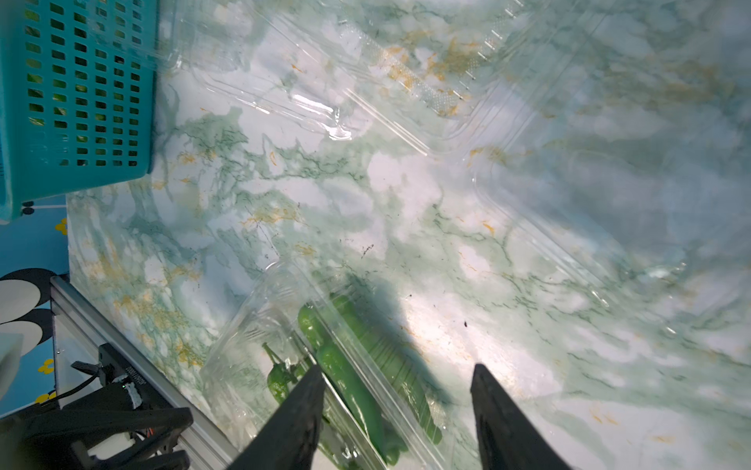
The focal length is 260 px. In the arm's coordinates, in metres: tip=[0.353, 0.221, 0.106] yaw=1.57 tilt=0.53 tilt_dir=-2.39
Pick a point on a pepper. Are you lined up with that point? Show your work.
Pepper: pixel (392, 363)
Going straight down, the gripper lands at: (439, 298)
Gap right in the image: about -0.033 m
Gap up in the image: about -0.047 m
Image right, in the arm's axes = (cos(yaw), sin(yaw)) = (cos(1.57), sin(1.57)) = (0.001, 1.000)
Image up, in the arm's axes = (-sin(yaw), cos(yaw)) = (-1.000, 0.001)
Move = gap right * image right + gap up * image up = -0.033 * (0.001, 1.000) + (-0.047) * (-1.000, 0.001) = (0.047, -0.033) m
New position = tip + move = (0.353, 0.221) + (0.047, -0.033) = (0.400, 0.188) m
Distance to move = sqrt(0.047^2 + (-0.033)^2) = 0.057 m
Lined up (within 0.02 m)? 0.057 >= 0.02, so no
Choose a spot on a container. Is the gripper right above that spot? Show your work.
Container: pixel (262, 338)
Going straight down, the gripper lands at: (439, 298)
Gap right in the image: about -0.172 m
Gap up in the image: about -0.060 m
Image right, in the arm's axes = (cos(yaw), sin(yaw)) = (cos(1.57), sin(1.57)) = (0.001, 1.000)
Image up, in the arm's axes = (-sin(yaw), cos(yaw)) = (-1.000, 0.001)
Move = gap right * image right + gap up * image up = -0.172 * (0.001, 1.000) + (-0.060) * (-1.000, 0.001) = (0.060, -0.172) m
New position = tip + move = (0.353, 0.221) + (0.060, -0.172) = (0.413, 0.049) m
Distance to move = sqrt(0.060^2 + (-0.172)^2) = 0.182 m
Lined up (within 0.02 m)? 0.182 >= 0.02, so no
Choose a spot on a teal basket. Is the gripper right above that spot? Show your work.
Teal basket: pixel (76, 85)
Going straight down, the gripper lands at: (439, 298)
Gap right in the image: about -0.310 m
Gap up in the image: about 0.156 m
Image right, in the arm's axes = (cos(yaw), sin(yaw)) = (cos(1.57), sin(1.57)) = (0.001, 1.000)
Image up, in the arm's axes = (-sin(yaw), cos(yaw)) = (-1.000, 0.001)
Move = gap right * image right + gap up * image up = -0.310 * (0.001, 1.000) + 0.156 * (-1.000, 0.001) = (-0.156, -0.310) m
New position = tip + move = (0.353, 0.221) + (-0.156, -0.310) = (0.197, -0.089) m
Distance to move = sqrt((-0.156)^2 + (-0.310)^2) = 0.347 m
Lined up (within 0.02 m)? 0.347 >= 0.02, so no
